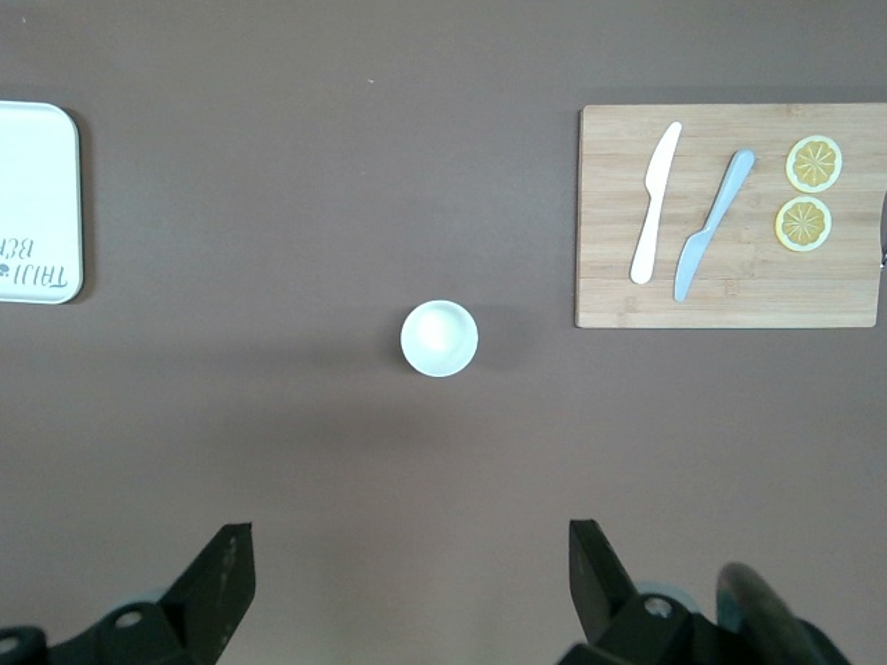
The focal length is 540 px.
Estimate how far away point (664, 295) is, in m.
0.593
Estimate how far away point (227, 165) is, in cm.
59.6
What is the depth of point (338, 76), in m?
0.581
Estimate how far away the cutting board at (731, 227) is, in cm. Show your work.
Actual size ≈ 23.9 cm
Edges: (731, 105), (731, 327)
Size in pixels = 327 − 105 = 222 px
Distance = focal length × actual size / size in pixels = 540 × 23.9 / 222 = 58.1 cm
